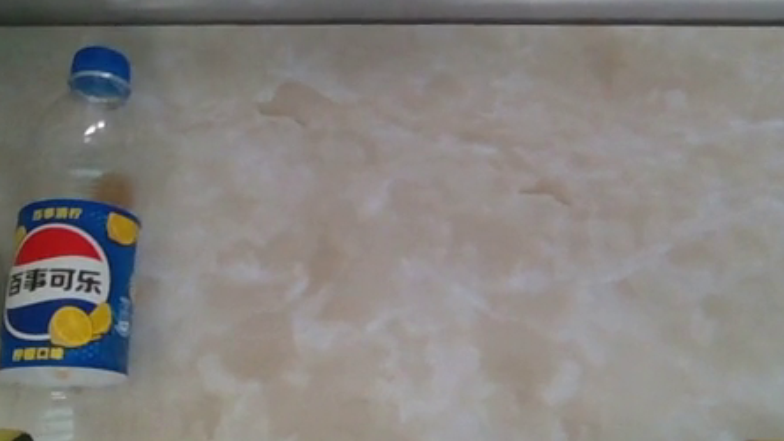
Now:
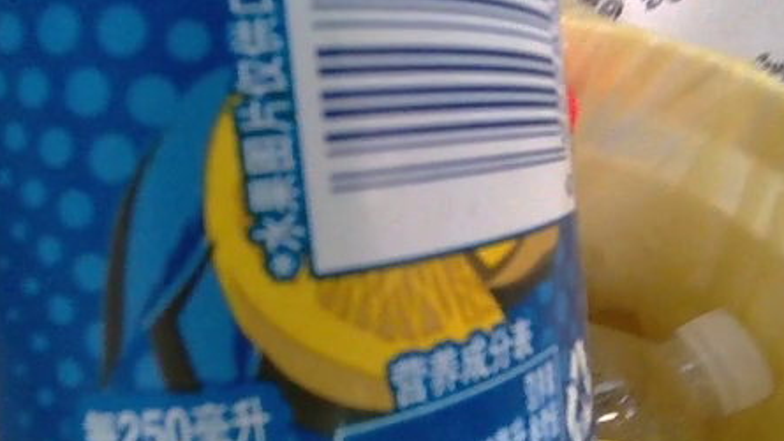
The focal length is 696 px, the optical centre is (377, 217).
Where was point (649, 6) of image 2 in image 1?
out of view
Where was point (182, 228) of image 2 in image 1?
out of view
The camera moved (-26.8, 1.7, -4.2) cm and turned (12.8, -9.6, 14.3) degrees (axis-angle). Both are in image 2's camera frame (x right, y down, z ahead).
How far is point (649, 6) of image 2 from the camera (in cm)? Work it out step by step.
Same point in image 1: out of view, so can't triangulate
Estimated depth: about 37.0 cm
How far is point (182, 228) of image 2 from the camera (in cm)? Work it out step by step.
Same point in image 1: out of view, so can't triangulate
Estimated depth: about 4.8 cm
